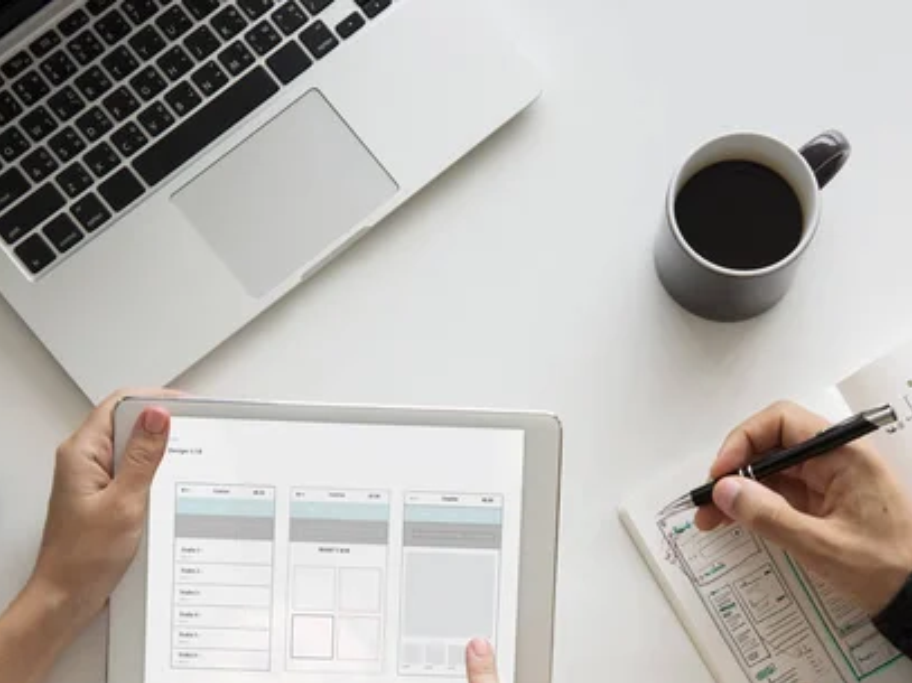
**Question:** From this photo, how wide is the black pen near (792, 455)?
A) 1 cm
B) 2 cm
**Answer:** A)

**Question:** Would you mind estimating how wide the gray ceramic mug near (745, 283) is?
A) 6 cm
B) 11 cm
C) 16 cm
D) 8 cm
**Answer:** D)

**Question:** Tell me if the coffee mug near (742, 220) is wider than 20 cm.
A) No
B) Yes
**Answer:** A)

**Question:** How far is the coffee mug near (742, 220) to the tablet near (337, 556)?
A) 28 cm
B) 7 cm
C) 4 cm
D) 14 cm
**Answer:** A)

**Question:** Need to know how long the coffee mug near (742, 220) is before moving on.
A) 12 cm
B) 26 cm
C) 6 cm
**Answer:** A)

